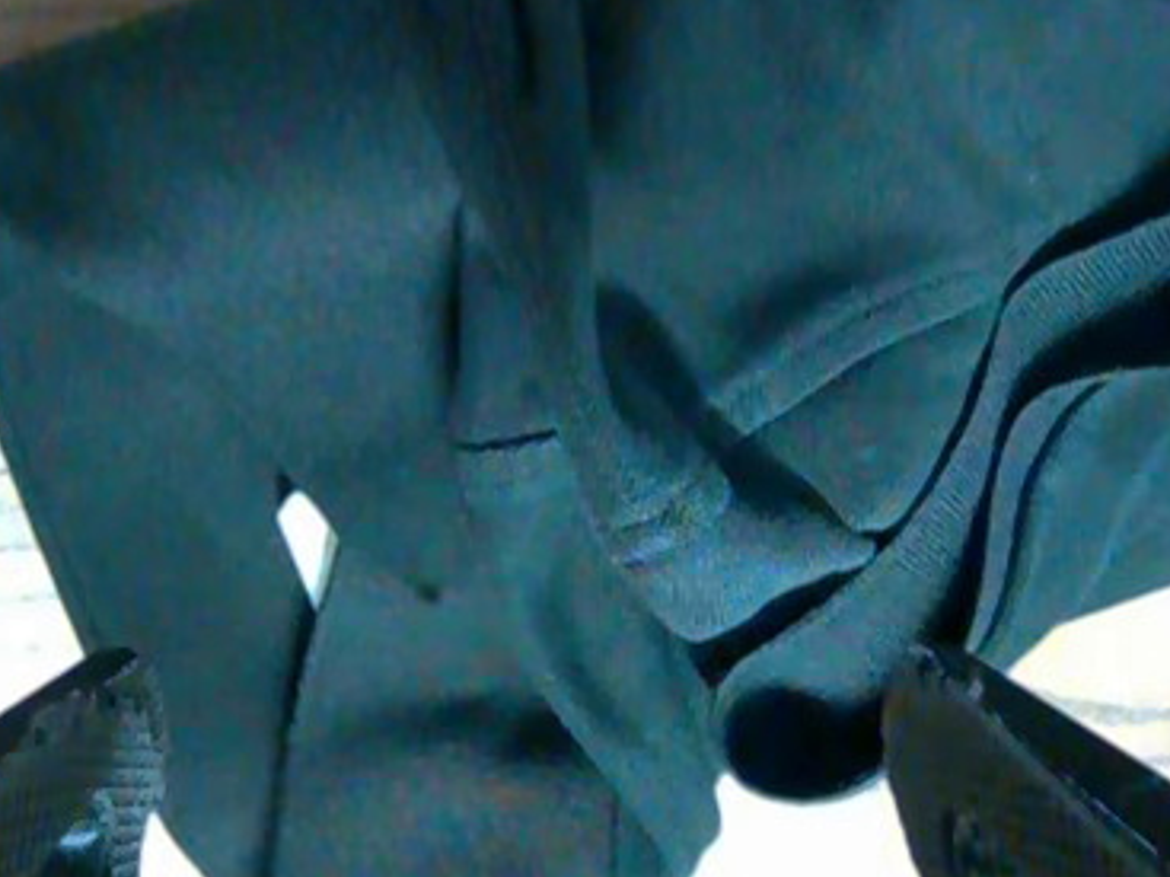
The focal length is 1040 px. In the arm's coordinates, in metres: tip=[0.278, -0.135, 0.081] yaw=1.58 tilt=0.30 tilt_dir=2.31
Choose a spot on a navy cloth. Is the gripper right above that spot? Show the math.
Navy cloth: at (827, 253)
Going straight down, the gripper lands at: (416, 432)
Error right in the picture ~ 0.058 m
Error up in the picture ~ 0.029 m
Picture right, in the arm's axes = (cos(yaw), sin(yaw)) = (cos(1.58), sin(1.58)) = (-0.009, 1.000)
Picture up, in the arm's axes = (-sin(yaw), cos(yaw)) = (-1.000, -0.009)
Move = error right * picture right + error up * picture up = 0.058 * (-0.009, 1.000) + 0.029 * (-1.000, -0.009) = (-0.030, 0.058) m
Target = tip + move = (0.278, -0.135) + (-0.030, 0.058) = (0.248, -0.077) m
Distance to move = sqrt((-0.030)**2 + 0.058**2) = 0.065 m
Lined up (within 0.02 m)? 0.065 >= 0.02, so no
